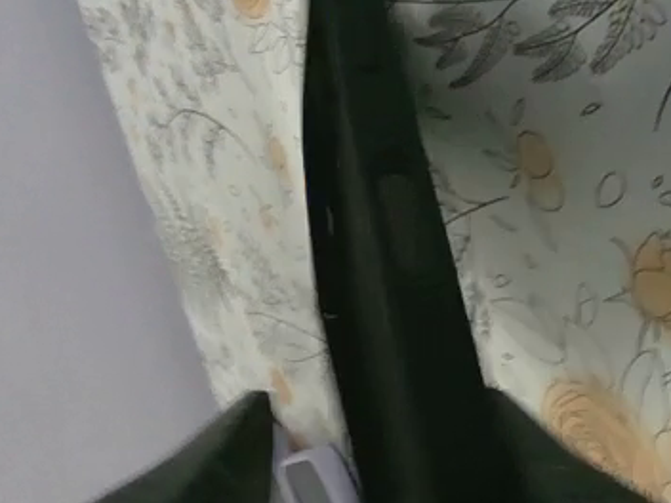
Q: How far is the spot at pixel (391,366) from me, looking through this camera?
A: It's 118 mm away.
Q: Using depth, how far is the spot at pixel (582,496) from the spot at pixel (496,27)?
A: Estimated: 104 mm.
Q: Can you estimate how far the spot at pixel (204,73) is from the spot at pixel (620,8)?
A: That's roughly 219 mm.
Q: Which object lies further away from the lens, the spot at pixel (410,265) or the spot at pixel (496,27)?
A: The spot at pixel (496,27), I'd say.
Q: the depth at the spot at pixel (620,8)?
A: I'd estimate 136 mm.
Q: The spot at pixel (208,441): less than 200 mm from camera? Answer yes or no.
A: yes
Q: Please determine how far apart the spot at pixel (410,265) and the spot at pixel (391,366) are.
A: roughly 16 mm
